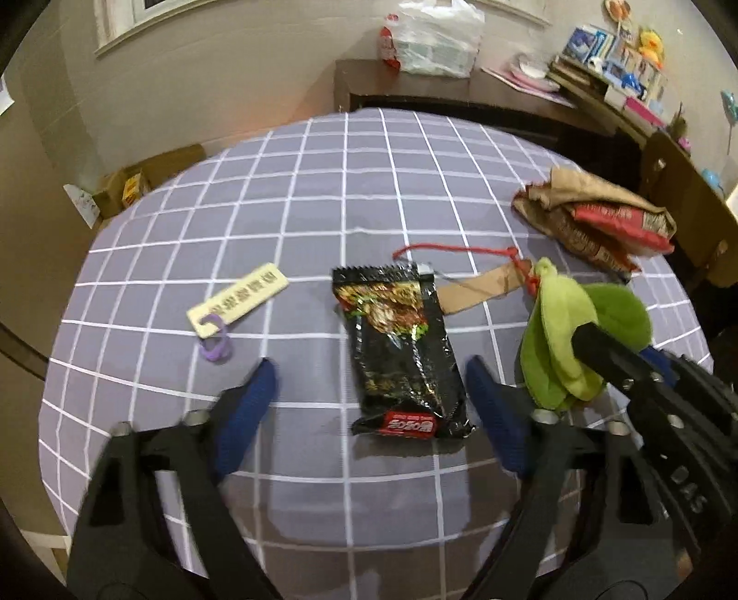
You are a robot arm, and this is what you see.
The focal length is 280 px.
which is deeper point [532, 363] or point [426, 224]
Point [426, 224].
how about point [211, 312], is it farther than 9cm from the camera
Yes.
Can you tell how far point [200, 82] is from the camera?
About 61.2cm.
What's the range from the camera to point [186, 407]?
About 10.4cm.
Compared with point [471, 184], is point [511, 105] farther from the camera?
Yes.
